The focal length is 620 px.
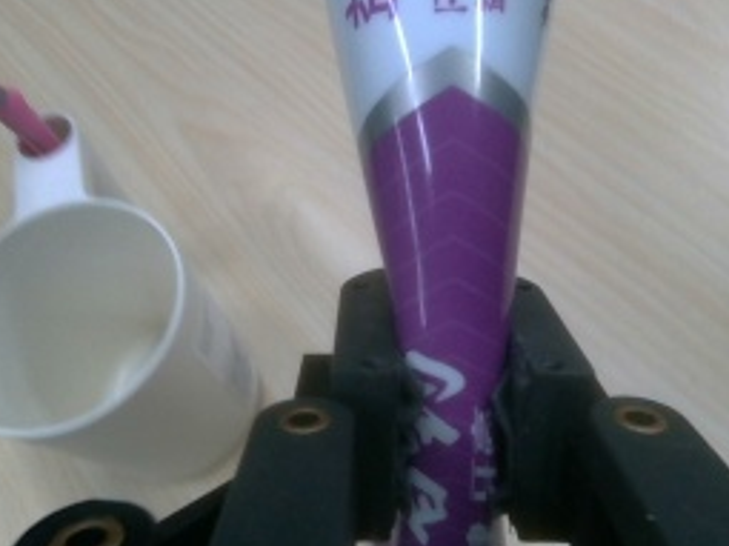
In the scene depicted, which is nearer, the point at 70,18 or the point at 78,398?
the point at 78,398

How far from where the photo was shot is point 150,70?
15.12 inches

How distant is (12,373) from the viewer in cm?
20.9

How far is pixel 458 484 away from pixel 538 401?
0.01 metres

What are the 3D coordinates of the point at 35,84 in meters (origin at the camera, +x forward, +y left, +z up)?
(0.394, 0.207, 0.119)

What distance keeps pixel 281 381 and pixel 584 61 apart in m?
0.23

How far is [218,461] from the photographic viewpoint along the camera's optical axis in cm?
24.4

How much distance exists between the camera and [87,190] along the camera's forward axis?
220 millimetres

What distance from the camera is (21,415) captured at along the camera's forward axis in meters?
0.20

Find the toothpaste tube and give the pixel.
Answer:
[444, 221]

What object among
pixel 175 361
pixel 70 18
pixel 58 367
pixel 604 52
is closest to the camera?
pixel 175 361

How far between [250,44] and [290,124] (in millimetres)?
74

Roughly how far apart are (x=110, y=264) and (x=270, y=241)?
97mm

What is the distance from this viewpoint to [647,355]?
257mm

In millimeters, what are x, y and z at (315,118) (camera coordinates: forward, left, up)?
(345, 27, 85)

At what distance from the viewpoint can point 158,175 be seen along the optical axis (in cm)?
34.3

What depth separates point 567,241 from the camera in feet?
0.94

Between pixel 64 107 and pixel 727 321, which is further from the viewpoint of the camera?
pixel 64 107
